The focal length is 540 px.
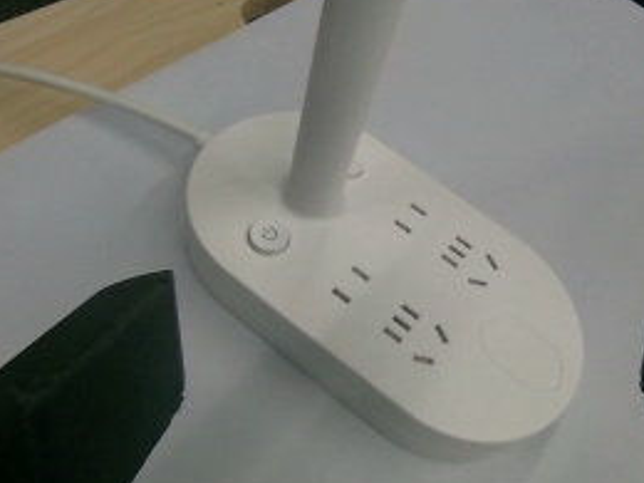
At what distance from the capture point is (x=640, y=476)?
0.703 ft

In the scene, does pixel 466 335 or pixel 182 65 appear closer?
pixel 466 335

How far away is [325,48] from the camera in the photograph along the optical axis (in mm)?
159

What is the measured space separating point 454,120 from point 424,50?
6.0 cm

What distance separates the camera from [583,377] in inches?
9.27

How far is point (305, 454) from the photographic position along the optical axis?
0.20m

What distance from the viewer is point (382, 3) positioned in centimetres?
14.3

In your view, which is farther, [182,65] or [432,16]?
[432,16]

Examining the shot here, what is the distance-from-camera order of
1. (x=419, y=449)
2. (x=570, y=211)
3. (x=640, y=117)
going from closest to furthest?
(x=419, y=449) → (x=570, y=211) → (x=640, y=117)

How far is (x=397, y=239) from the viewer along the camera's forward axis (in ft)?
0.72

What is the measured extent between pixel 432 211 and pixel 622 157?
173 millimetres

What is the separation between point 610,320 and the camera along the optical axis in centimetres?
25.5

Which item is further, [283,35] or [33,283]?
[283,35]

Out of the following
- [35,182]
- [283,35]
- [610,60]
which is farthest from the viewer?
[610,60]

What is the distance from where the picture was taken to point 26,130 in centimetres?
28.4

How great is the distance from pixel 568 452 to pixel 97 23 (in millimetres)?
343

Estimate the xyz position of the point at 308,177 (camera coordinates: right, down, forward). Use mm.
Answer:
(-5, -24, 202)

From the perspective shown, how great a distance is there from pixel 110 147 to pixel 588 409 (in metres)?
0.25

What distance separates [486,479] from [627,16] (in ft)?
1.29

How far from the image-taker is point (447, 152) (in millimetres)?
298

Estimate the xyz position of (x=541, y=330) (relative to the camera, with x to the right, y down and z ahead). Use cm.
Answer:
(8.8, 3.6, 20.9)

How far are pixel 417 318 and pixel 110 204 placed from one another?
142mm

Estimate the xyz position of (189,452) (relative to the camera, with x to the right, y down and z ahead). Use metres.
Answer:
(-0.047, 0.075, 0.193)
